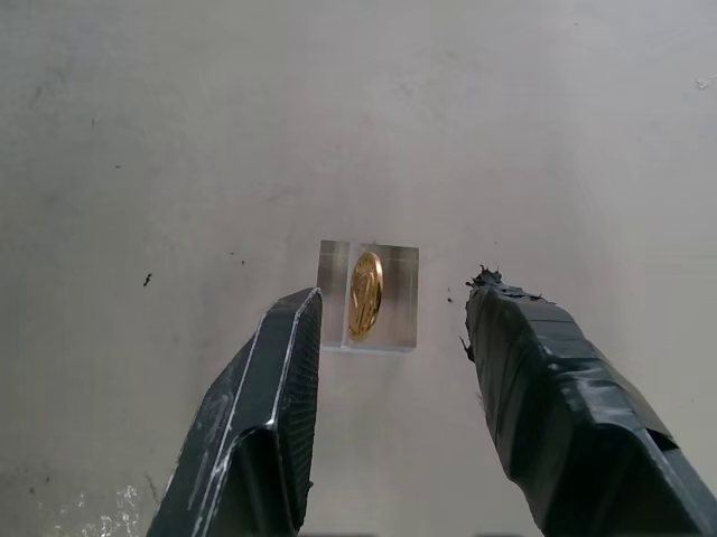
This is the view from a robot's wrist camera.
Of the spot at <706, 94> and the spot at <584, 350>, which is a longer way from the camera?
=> The spot at <706, 94>.
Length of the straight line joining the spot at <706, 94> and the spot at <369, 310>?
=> 6.7 inches.
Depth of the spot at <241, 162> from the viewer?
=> 5.8 inches.
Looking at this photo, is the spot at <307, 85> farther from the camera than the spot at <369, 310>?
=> Yes.
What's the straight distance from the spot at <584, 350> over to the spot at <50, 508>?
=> 5.0 inches.
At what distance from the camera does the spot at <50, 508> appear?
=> 4.3 inches.
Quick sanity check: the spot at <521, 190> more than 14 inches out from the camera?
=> No.
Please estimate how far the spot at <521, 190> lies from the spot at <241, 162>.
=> 3.8 inches.
